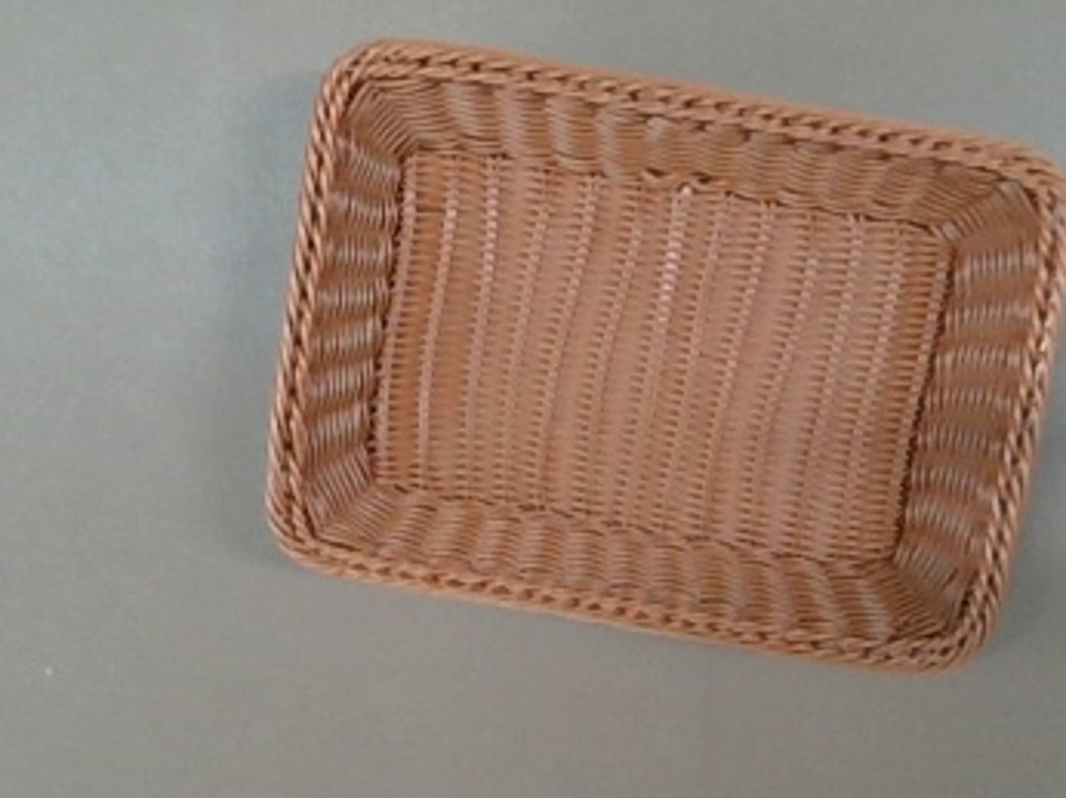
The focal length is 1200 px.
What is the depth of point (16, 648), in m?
0.62
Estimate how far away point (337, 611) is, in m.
0.62
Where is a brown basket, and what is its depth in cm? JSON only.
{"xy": [676, 358], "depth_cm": 59.8}
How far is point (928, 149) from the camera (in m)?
0.53
